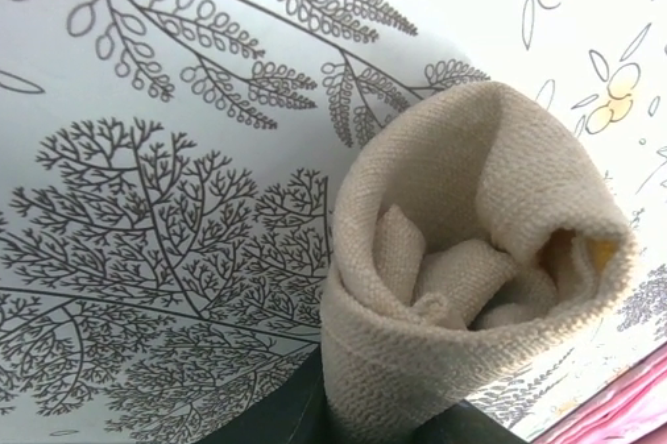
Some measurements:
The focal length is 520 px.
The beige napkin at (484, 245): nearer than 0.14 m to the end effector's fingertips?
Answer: Yep.
